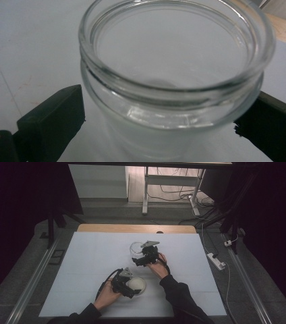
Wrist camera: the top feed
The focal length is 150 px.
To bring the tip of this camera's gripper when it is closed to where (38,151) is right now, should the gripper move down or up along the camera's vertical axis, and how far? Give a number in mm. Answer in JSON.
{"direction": "down", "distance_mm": 20}

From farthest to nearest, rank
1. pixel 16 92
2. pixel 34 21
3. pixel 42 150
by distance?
1. pixel 34 21
2. pixel 16 92
3. pixel 42 150

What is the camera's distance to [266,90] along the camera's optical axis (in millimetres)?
159

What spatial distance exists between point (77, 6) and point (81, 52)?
0.13m

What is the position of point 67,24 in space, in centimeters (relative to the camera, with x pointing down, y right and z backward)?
(-9.6, -12.4, -24.2)

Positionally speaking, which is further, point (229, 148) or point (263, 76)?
point (263, 76)

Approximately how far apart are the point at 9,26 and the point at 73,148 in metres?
0.24

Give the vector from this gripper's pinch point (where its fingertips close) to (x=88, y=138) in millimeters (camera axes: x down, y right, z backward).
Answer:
(44, -58, -20)

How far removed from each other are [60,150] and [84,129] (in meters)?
0.07

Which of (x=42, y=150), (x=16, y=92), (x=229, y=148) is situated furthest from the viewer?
(x=16, y=92)

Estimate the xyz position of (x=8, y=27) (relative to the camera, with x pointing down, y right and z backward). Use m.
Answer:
(-0.088, -0.218, -0.237)

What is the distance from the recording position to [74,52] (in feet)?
0.67

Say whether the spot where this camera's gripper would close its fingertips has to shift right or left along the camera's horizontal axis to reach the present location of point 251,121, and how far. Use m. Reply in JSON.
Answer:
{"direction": "right", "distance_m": 0.047}

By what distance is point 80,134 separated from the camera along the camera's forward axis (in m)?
0.14

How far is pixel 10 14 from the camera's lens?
258 mm

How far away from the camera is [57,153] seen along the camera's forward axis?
0.07 meters

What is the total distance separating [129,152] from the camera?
11.3cm

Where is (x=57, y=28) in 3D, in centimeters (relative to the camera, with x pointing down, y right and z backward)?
(-8.7, -13.9, -23.6)

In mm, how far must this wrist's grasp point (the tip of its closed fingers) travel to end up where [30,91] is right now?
147

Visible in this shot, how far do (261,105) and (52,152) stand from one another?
0.10m

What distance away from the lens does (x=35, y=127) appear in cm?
5.5

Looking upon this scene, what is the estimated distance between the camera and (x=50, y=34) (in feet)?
0.74

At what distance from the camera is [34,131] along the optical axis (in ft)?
0.18

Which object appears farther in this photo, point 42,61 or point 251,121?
point 42,61

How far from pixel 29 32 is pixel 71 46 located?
8.3 centimetres

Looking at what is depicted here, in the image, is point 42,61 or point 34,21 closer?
point 42,61

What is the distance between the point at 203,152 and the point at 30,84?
0.654 ft
